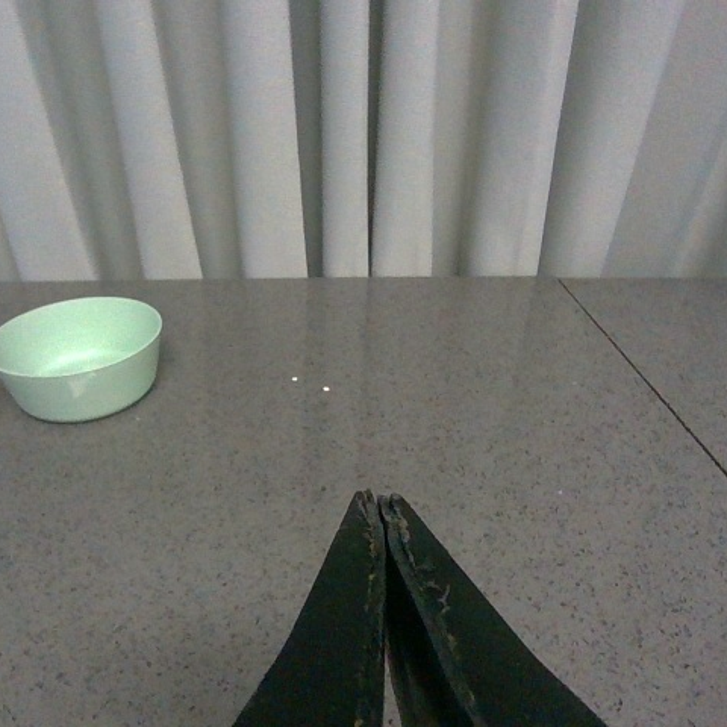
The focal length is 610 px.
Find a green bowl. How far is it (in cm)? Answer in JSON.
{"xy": [74, 359], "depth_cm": 46.8}
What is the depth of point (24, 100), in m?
0.527
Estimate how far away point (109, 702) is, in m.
0.237
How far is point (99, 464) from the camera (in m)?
0.364
